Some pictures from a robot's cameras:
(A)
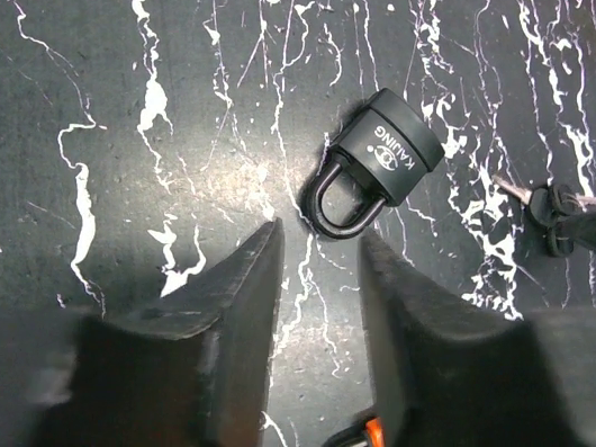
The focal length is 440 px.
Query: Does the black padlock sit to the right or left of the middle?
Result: Right
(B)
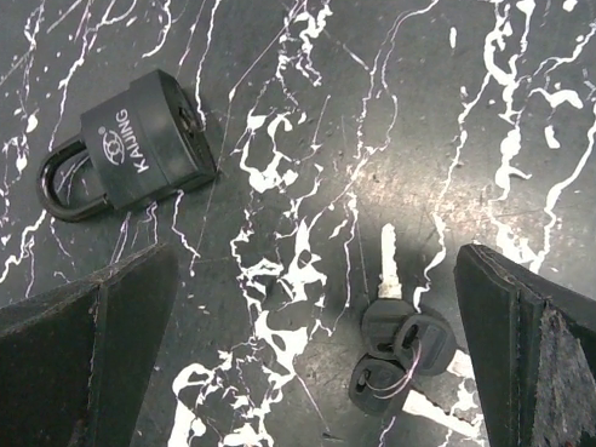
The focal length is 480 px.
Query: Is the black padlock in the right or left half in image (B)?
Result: Left
